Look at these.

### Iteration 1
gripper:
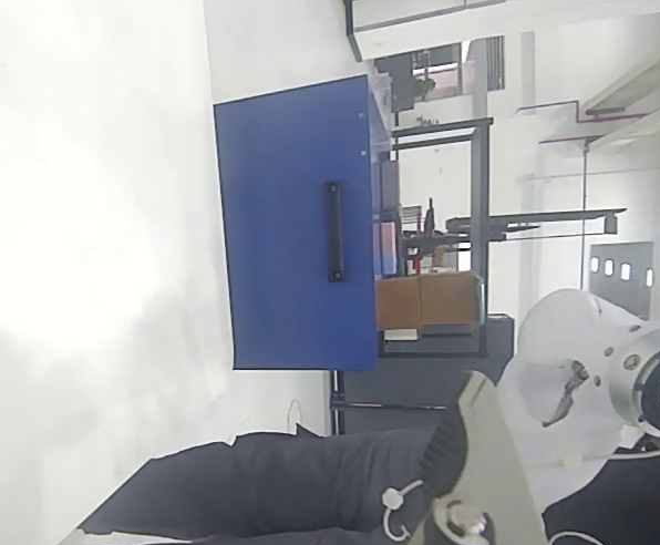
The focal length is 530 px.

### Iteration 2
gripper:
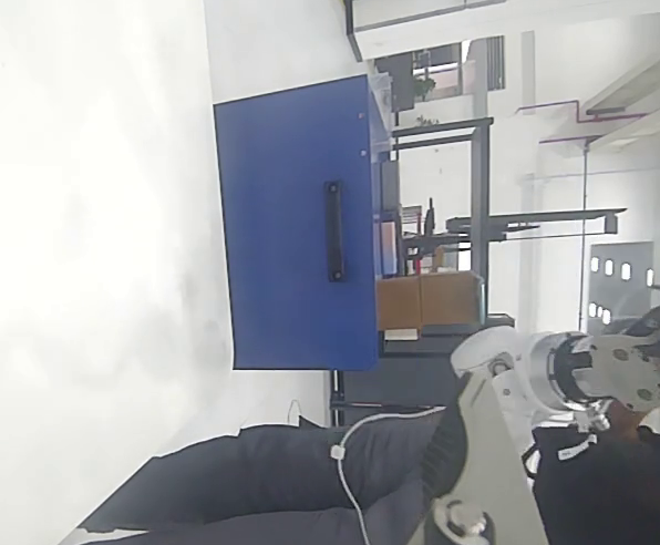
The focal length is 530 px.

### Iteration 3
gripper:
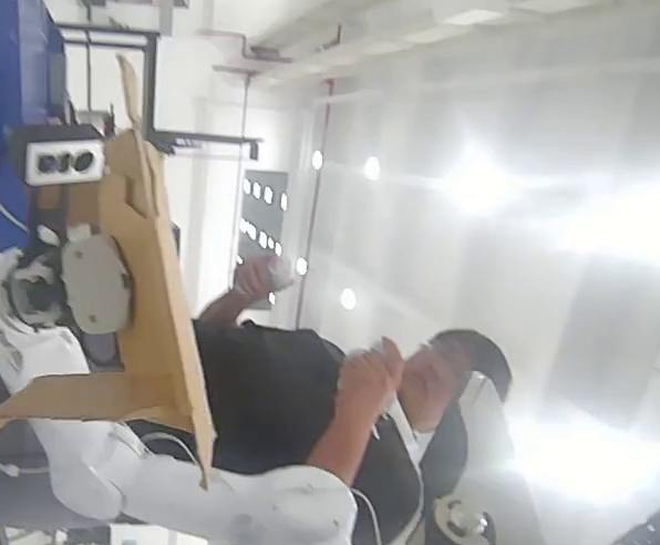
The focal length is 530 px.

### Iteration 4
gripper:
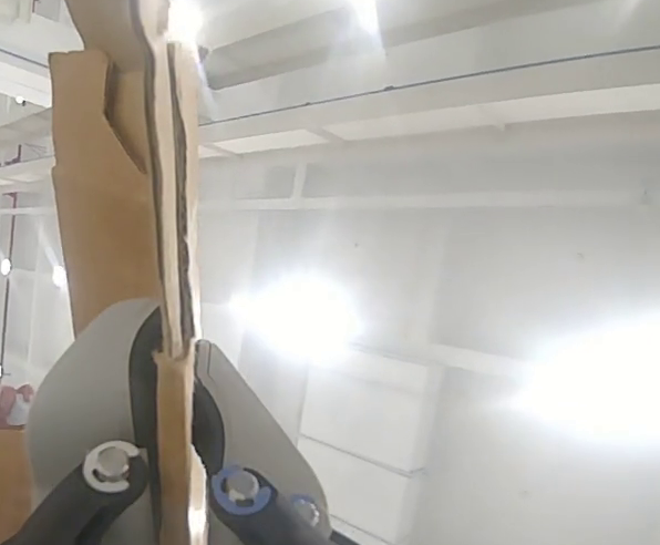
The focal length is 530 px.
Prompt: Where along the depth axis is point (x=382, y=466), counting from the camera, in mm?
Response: 4910 mm.

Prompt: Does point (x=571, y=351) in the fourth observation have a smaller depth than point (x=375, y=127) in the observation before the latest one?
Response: Yes.

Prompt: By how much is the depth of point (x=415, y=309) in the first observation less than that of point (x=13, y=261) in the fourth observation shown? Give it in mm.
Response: 5862 mm.

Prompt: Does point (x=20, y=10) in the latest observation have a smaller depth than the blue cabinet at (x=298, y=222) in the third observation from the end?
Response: No.

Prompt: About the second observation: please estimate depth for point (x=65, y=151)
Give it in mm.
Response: 386 mm.

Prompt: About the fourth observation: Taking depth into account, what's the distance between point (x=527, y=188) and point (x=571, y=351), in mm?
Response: 1271 mm.

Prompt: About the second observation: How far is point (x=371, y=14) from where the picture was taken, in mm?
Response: 6069 mm.

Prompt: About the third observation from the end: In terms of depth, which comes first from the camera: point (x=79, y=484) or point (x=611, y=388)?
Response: Point (x=79, y=484).

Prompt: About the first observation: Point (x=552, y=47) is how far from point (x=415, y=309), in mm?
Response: 7064 mm.

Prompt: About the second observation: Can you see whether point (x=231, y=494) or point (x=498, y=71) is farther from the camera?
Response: Point (x=498, y=71).

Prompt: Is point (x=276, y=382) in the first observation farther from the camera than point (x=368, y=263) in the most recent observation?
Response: No.

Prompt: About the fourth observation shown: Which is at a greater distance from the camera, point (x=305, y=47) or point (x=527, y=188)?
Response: Point (x=305, y=47).

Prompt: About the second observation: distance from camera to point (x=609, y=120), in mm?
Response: 7558 mm.

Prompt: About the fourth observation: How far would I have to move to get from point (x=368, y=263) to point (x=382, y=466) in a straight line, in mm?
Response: 1879 mm.

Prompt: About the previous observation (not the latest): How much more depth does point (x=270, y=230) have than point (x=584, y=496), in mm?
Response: 2369 mm.

